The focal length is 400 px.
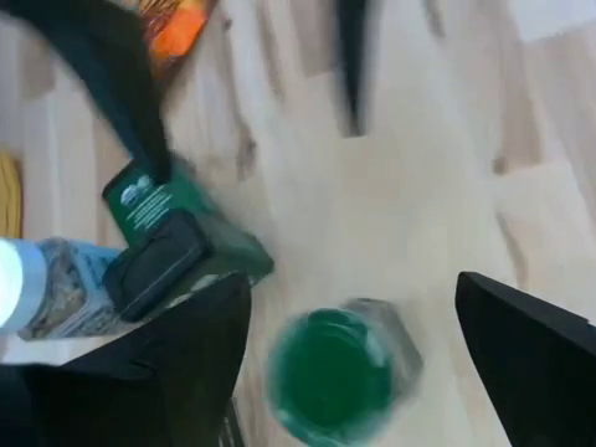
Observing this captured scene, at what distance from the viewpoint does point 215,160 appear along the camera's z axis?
29.1cm

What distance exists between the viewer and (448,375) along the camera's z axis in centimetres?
21.3

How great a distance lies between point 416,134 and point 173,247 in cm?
15.8

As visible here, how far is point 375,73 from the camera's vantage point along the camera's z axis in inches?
10.35

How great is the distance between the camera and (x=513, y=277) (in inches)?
8.35

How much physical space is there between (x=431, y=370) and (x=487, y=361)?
140 millimetres

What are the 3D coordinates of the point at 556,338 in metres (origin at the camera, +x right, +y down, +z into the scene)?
(0.045, 0.020, 0.067)

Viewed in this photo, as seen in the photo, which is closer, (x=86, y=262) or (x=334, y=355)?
(x=334, y=355)

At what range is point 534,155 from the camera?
0.723ft

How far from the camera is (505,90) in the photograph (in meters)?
0.23

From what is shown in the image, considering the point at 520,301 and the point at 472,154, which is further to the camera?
the point at 472,154

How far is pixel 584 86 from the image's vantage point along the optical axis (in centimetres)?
21.9

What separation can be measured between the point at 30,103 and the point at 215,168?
211mm

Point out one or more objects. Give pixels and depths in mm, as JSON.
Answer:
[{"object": "green lid", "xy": [333, 375], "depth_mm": 131}]

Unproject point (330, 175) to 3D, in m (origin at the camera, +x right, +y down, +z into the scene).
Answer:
(0.021, -0.031, 0.259)

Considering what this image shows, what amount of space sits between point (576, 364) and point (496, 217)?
0.17 m

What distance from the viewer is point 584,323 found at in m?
0.07

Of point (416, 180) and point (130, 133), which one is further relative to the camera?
point (416, 180)
